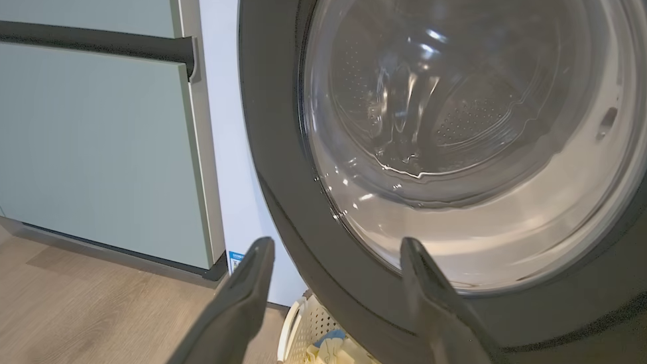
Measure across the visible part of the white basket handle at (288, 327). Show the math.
Real size ~ 9.7 cm
Edge pixels: (277, 359), (300, 298)
Size in the image = sqrt((300 - 277)**2 + (359 - 298)**2) = 65 px
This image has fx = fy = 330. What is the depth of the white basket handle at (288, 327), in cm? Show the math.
Depth = focal length * real size / size in the image = 330 * 9.7 / 65 = 49.2 cm
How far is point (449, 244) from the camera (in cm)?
49.2
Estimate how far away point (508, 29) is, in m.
0.334
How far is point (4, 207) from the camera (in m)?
0.679
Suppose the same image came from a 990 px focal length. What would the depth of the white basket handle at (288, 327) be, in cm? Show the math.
Depth = focal length * real size / size in the image = 990 * 9.7 / 65 = 147.7 cm
